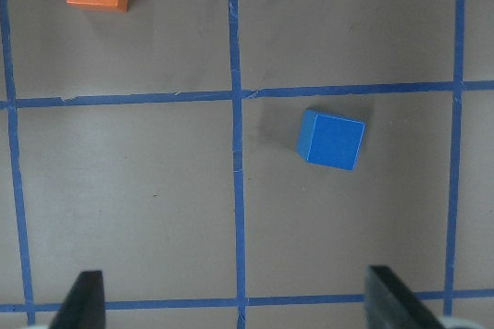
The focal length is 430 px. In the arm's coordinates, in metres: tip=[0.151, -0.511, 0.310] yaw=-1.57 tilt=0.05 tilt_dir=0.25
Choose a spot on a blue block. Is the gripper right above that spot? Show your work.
Blue block: pixel (330, 139)
Spot straight below the gripper: (215, 157)
Gap right in the picture ≈ 0.111 m
Gap up in the picture ≈ 0.023 m
Picture right, in the arm's axes = (cos(yaw), sin(yaw)) = (cos(-1.57), sin(-1.57)) = (0.001, -1.000)
Picture up, in the arm's axes = (-sin(yaw), cos(yaw)) = (1.000, 0.001)
Move = gap right * picture right + gap up * picture up = 0.111 * (0.001, -1.000) + 0.023 * (1.000, 0.001) = (0.023, -0.111) m
Goal = tip + move = (0.151, -0.511) + (0.023, -0.111) = (0.174, -0.622) m
Length of the move = sqrt(0.023^2 + (-0.111)^2) = 0.113 m
Lined up (within 0.02 m)? 0.113 >= 0.02, so no
